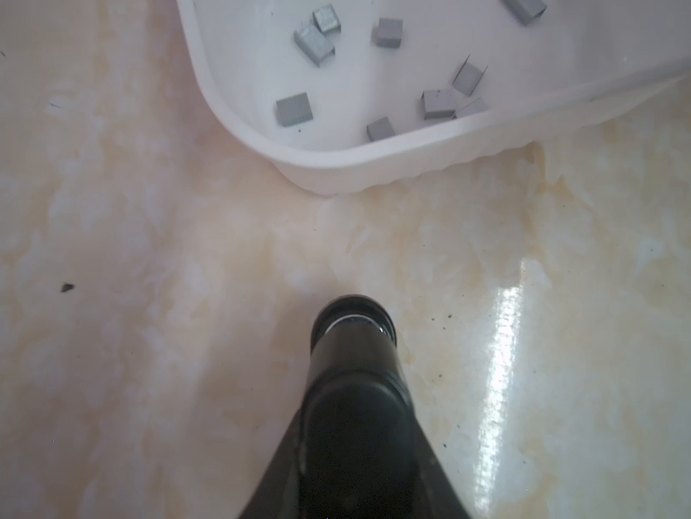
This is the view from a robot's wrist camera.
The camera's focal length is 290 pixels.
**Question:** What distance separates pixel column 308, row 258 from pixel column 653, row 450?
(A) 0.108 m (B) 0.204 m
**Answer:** B

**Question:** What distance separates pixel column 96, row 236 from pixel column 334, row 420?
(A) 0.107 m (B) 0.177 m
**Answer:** B

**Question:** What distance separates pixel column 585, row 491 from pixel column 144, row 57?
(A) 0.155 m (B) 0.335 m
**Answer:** B

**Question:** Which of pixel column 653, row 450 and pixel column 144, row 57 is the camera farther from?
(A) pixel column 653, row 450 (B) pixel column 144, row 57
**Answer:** B

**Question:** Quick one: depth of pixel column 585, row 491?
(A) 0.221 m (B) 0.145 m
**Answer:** B

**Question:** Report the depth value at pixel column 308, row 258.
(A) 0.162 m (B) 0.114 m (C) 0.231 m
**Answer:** A

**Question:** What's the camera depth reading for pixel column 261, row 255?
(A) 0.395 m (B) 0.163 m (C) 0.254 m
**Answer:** B

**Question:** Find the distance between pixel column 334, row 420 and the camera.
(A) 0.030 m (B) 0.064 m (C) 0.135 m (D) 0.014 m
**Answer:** B

